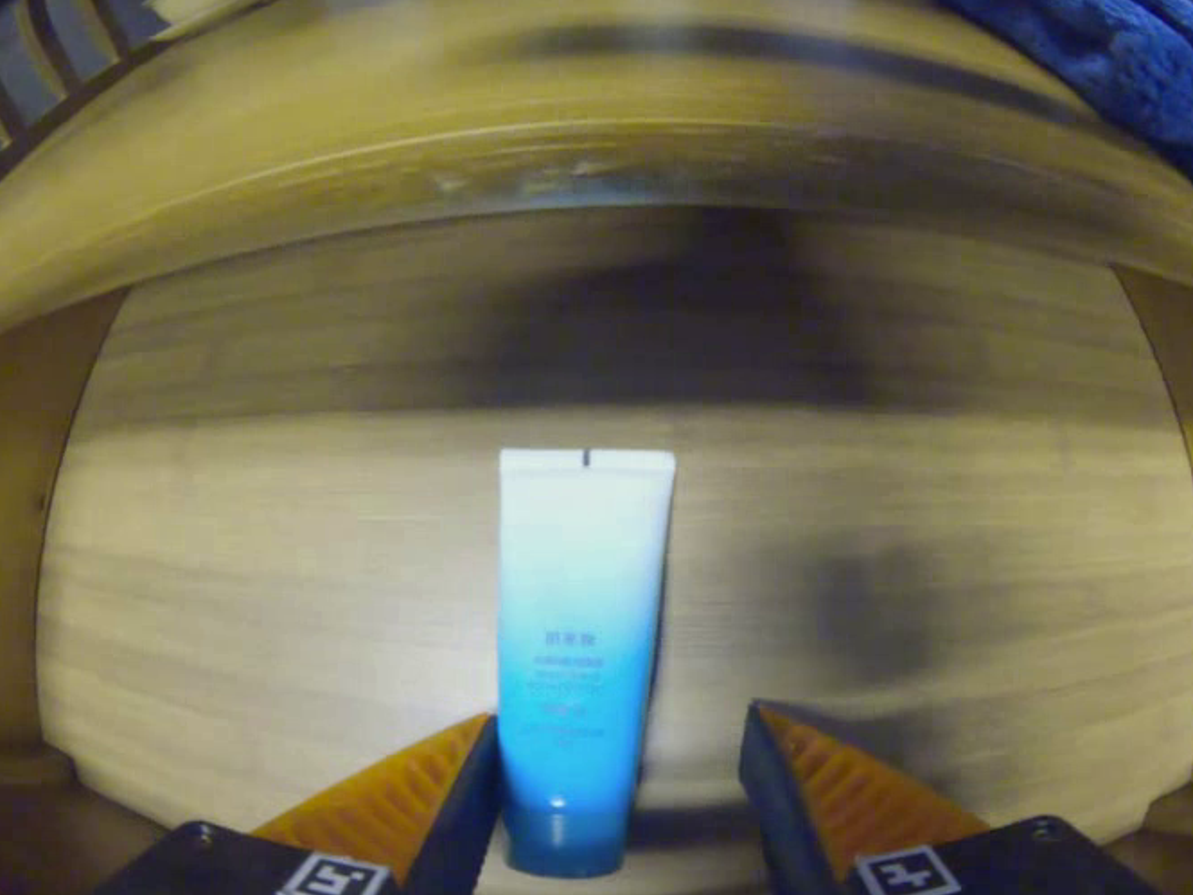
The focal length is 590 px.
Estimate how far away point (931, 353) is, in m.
0.175
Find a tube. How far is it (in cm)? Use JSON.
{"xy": [583, 644], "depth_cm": 12.9}
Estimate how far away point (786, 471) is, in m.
0.165
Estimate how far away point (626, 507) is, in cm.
13.4
